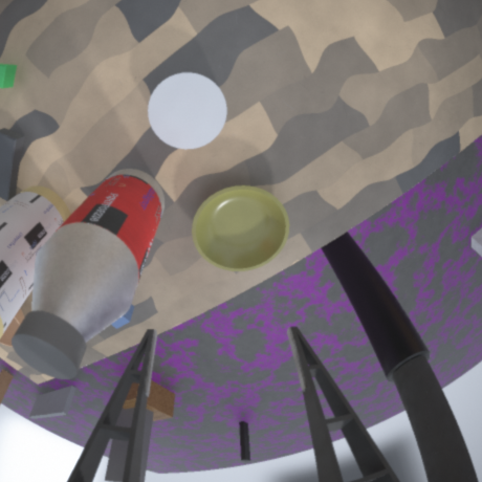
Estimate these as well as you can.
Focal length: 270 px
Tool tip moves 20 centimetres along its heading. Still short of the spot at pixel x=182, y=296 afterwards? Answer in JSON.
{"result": false}
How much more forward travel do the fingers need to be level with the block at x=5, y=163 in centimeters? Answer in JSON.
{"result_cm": 9.9}
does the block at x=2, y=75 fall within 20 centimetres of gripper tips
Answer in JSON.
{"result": false}
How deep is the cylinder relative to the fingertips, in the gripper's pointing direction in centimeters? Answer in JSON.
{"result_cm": 9.0}
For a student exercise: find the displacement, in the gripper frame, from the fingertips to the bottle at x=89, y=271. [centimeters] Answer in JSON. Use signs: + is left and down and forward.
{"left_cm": 5.9, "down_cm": -4.8, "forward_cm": -0.7}
